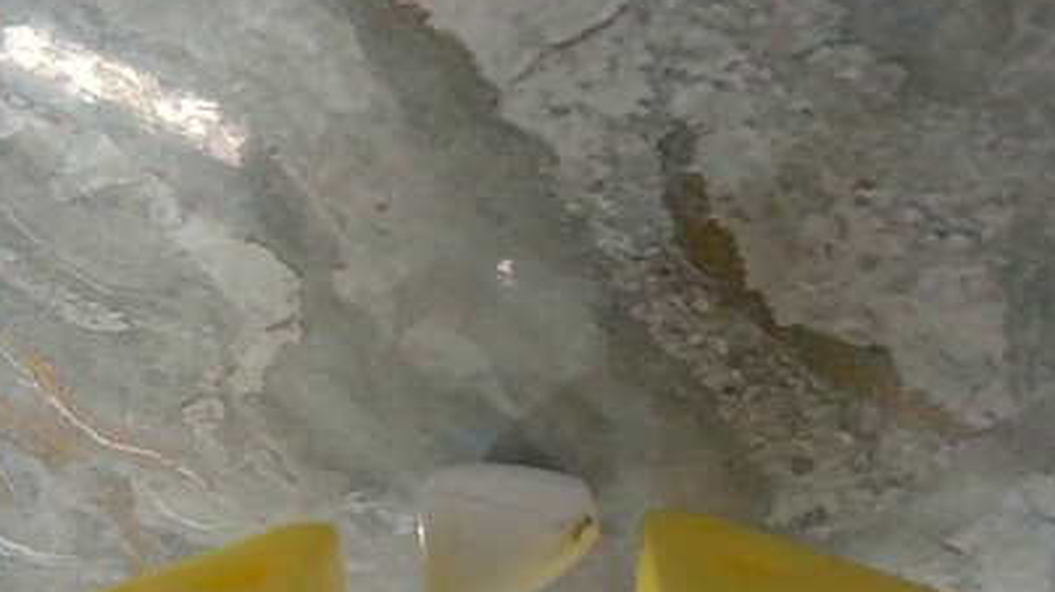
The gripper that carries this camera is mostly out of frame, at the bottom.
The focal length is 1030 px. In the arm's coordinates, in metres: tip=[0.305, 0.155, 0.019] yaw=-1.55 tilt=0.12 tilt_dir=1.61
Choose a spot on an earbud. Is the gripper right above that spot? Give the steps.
Earbud: at (503, 530)
Where the gripper would land: (491, 566)
Gap right in the image: about 0.001 m
Gap up in the image: about 0.004 m
Image right, in the arm's axes = (cos(yaw), sin(yaw)) = (cos(-1.55), sin(-1.55)) = (0.021, -1.000)
Image up, in the arm's axes = (-sin(yaw), cos(yaw)) = (1.000, 0.021)
Move = gap right * image right + gap up * image up = 0.001 * (0.021, -1.000) + 0.004 * (1.000, 0.021) = (0.004, -0.001) m
New position = tip + move = (0.305, 0.155) + (0.004, -0.001) = (0.309, 0.154) m
Length of the move = sqrt(0.004^2 + (-0.001)^2) = 0.004 m
Lined up (within 0.02 m)? 0.004 < 0.02, so yes
